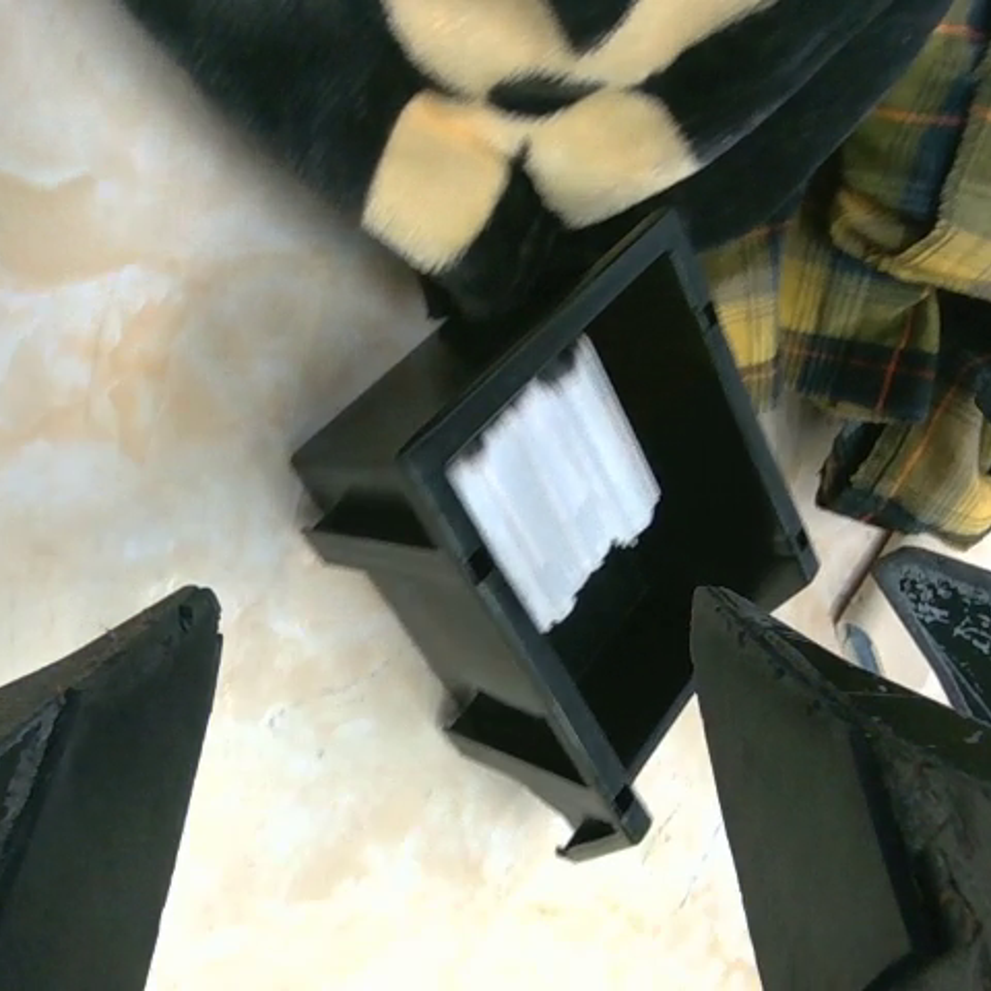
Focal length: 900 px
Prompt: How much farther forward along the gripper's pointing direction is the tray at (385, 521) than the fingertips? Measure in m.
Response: 0.063 m or so.

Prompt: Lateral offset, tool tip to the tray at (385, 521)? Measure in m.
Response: Estimate: 0.018 m left.

